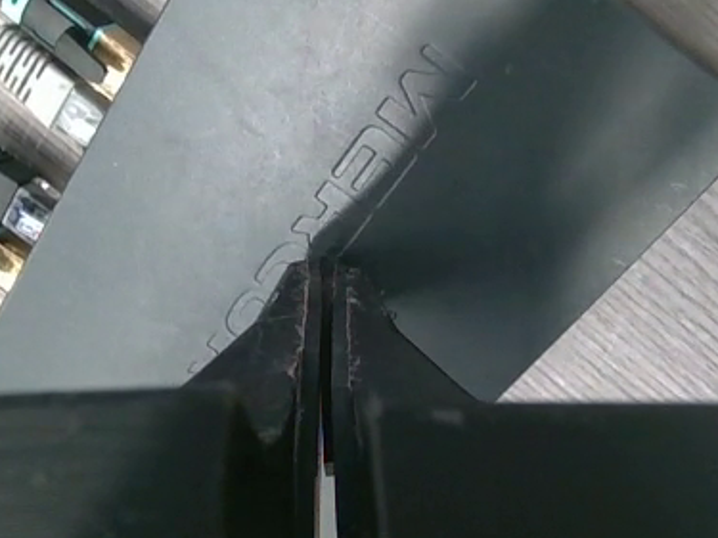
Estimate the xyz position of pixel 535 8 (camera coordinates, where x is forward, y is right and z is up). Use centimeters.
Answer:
(12.5, 3.0, 4.5)

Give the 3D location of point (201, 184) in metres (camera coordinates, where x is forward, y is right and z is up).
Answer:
(0.151, -0.032, 0.017)

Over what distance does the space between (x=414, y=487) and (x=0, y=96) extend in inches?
7.11

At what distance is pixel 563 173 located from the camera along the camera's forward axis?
5.32 inches

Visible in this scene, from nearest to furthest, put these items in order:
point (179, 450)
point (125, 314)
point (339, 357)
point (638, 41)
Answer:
point (179, 450) → point (339, 357) → point (638, 41) → point (125, 314)

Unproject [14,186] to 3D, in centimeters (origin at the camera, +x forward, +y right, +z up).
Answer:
(17.0, -8.0, 1.9)

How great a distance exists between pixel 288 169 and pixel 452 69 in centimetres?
3.7

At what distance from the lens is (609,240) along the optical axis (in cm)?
13.8

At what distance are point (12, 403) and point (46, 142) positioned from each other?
16.5cm

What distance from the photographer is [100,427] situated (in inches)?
1.36

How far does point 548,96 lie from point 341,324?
5.7cm

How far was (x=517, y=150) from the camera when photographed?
13.6cm

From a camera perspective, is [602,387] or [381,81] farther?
[602,387]

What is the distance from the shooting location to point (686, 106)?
0.13 m

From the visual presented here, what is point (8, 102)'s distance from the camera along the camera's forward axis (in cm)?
18.1

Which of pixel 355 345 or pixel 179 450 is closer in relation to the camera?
pixel 179 450

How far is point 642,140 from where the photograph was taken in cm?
12.9

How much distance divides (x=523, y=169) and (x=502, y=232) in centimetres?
1.3

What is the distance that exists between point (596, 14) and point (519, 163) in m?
0.03

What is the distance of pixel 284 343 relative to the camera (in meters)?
0.10

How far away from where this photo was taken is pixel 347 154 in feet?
0.47

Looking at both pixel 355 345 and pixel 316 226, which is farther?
pixel 316 226

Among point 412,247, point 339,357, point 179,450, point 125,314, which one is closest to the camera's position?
point 179,450
